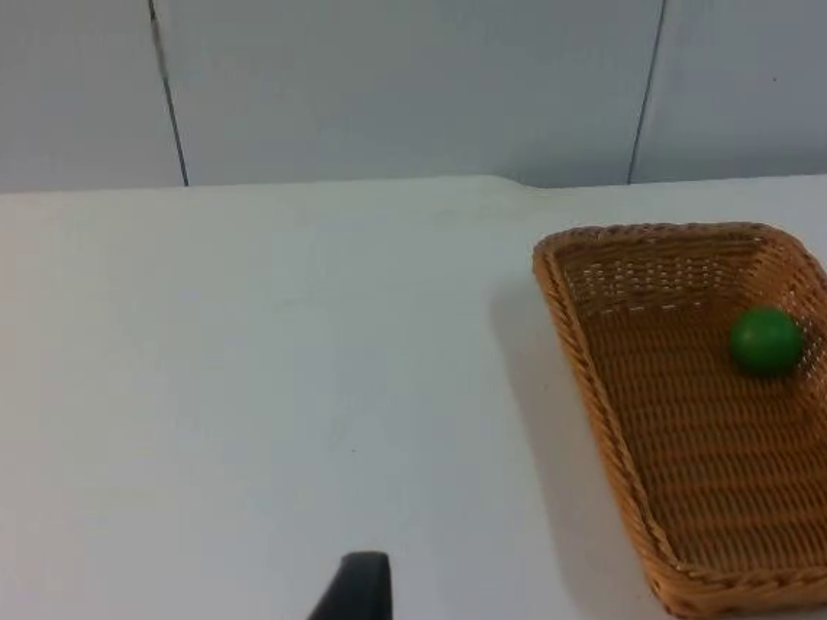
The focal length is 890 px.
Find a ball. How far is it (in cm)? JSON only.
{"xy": [768, 341], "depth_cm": 58.0}
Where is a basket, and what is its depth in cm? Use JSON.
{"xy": [584, 377], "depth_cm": 53.0}
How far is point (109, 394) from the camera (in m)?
0.598
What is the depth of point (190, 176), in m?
0.806
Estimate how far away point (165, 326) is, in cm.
65.3
